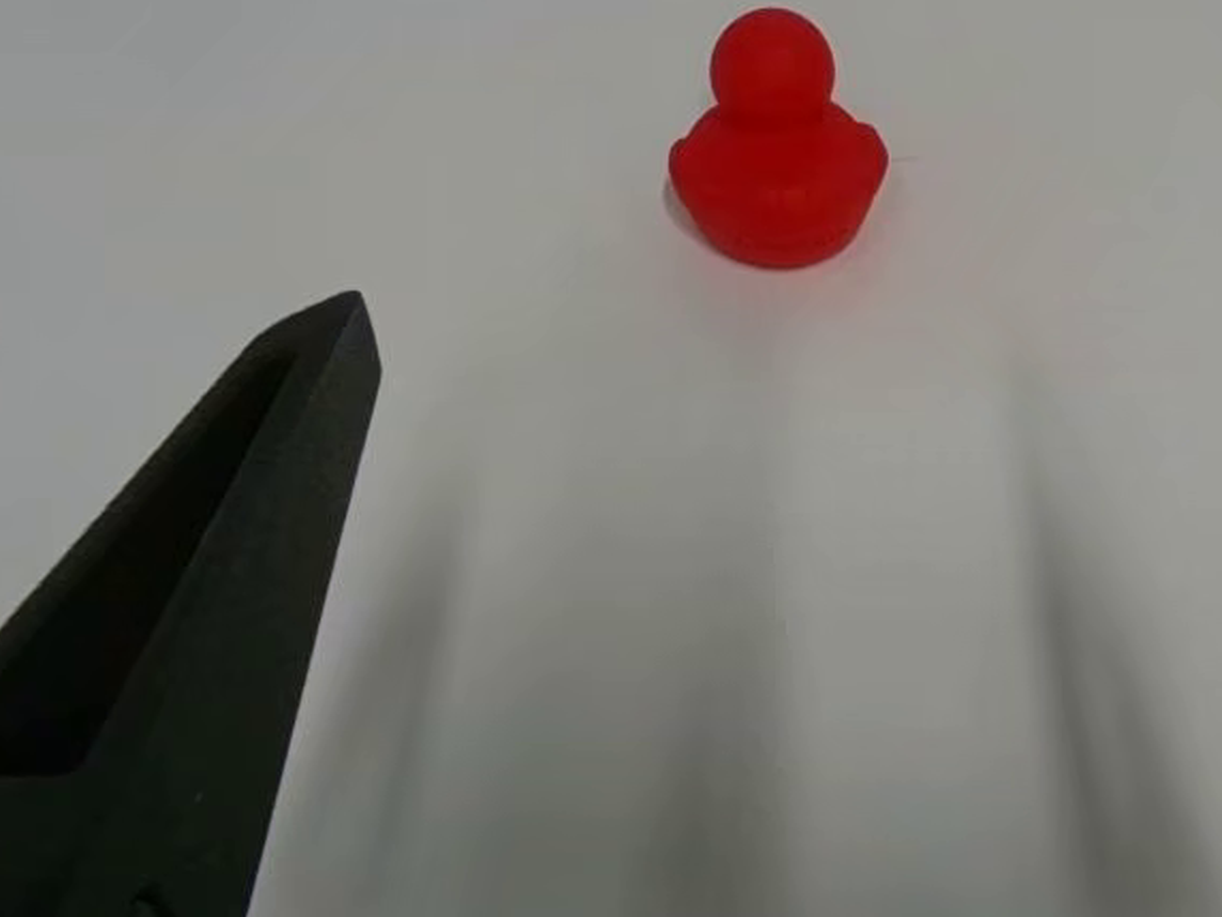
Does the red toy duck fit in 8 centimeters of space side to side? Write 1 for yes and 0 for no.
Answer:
1
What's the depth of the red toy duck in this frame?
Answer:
Approximately 27.9 centimeters.
